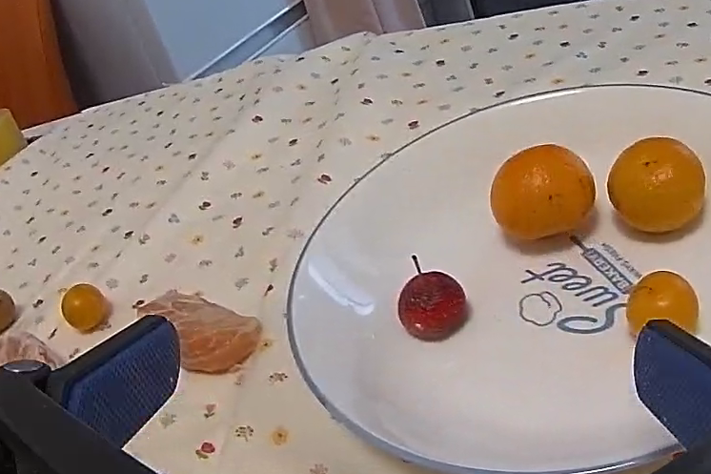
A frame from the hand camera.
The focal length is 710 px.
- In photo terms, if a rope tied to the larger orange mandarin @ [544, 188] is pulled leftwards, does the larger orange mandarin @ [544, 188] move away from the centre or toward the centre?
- Toward the centre
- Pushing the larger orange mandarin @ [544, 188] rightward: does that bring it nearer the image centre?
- No
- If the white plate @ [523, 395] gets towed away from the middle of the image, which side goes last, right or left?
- Left
